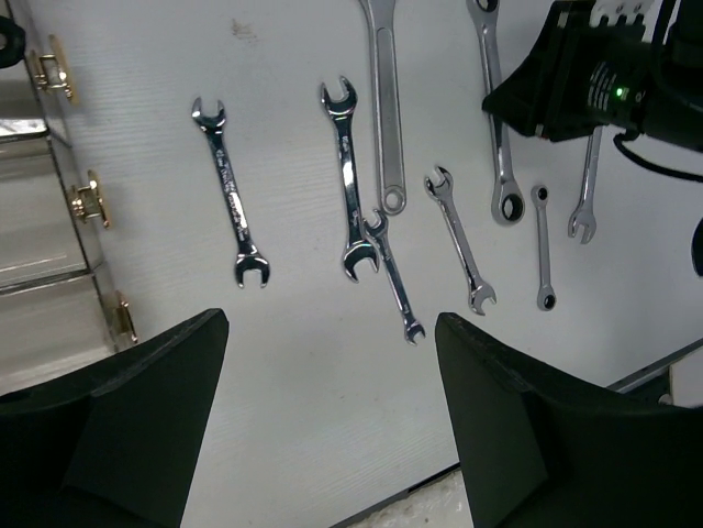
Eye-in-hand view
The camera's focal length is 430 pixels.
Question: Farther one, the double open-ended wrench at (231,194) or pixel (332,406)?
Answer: pixel (332,406)

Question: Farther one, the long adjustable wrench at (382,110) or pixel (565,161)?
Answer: pixel (565,161)

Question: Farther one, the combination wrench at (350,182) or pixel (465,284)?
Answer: pixel (465,284)

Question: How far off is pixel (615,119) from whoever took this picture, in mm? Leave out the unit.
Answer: 297

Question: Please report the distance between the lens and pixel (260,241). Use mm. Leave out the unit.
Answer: 347

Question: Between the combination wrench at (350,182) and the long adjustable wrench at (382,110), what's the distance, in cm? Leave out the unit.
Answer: 6.9

